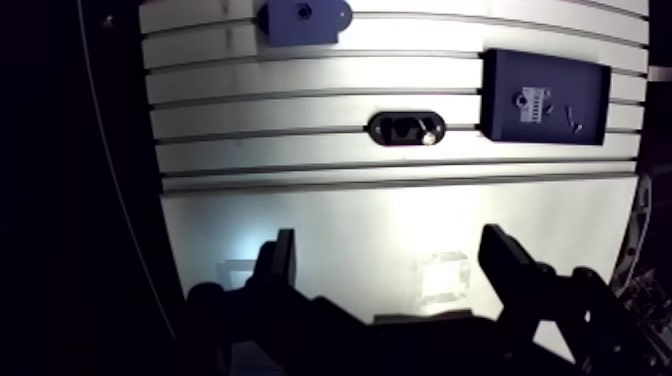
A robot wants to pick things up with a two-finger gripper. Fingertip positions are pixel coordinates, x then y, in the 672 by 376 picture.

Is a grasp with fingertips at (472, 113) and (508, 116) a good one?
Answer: Yes

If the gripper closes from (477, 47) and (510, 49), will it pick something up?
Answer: No

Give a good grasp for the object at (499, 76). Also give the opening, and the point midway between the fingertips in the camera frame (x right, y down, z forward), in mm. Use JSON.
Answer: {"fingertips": [[474, 91], [508, 96]], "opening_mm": 53, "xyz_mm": [229, -132, 470]}

